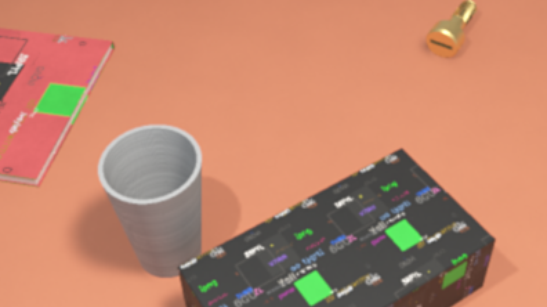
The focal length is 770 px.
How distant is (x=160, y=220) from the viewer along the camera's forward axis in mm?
481

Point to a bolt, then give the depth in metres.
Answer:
[450, 32], 0.659 metres

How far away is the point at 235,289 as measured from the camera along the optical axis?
46.9 cm

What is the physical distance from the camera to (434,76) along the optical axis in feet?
2.184

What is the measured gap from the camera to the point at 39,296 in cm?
53.6

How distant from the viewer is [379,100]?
649 mm

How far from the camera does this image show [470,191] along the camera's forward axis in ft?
1.909

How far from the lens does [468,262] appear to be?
486 millimetres

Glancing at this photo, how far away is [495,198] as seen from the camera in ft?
1.892

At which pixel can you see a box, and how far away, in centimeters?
(333,282), 47.0 centimeters

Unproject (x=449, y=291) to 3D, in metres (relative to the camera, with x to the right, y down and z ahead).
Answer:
(0.112, 0.087, 0.498)

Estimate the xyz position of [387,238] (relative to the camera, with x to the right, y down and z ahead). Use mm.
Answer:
(71, 53, 489)
